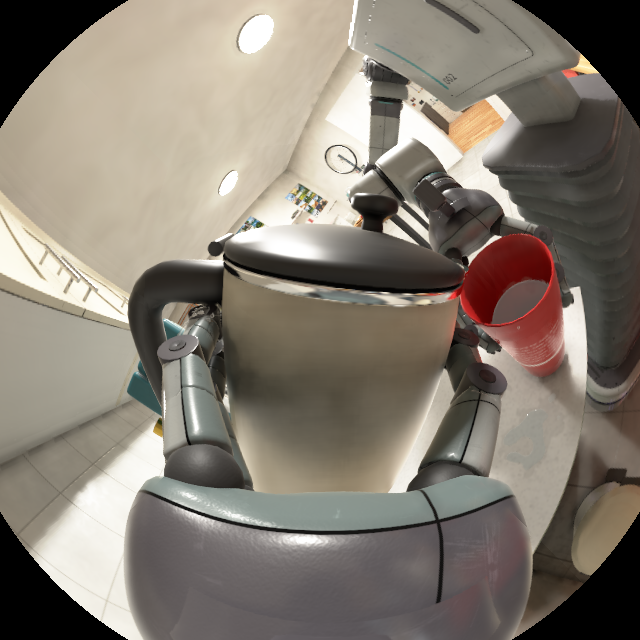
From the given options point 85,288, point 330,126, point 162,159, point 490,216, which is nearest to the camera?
point 490,216

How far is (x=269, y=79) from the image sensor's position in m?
1.213

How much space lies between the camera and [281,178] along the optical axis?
13.655 ft

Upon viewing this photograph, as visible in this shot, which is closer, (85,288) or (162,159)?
(85,288)

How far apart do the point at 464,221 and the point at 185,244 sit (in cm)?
292.6

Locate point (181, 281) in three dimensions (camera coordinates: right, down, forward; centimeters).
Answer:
(-6.8, -1.9, 9.5)

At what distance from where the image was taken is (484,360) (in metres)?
0.232

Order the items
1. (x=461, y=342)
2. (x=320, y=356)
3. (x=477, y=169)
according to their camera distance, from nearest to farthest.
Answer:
1. (x=320, y=356)
2. (x=461, y=342)
3. (x=477, y=169)

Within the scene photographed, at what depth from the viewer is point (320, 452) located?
0.273 feet

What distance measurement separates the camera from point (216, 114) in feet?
3.726

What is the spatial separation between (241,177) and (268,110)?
3.493 feet

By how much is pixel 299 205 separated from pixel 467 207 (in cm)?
467.6

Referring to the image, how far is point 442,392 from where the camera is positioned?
26.9cm

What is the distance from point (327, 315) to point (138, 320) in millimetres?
113

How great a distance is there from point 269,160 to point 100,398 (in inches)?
152.97

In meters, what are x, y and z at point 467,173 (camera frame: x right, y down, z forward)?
(1.934, -1.921, 2.055)

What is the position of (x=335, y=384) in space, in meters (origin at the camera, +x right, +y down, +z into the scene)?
(0.005, 0.020, 0.069)

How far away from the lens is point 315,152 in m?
3.574

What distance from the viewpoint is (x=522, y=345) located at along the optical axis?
0.117 m

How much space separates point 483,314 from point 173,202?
89.77 inches

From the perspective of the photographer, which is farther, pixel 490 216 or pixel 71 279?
pixel 71 279

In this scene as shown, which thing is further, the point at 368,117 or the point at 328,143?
the point at 328,143

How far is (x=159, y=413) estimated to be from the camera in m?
0.277
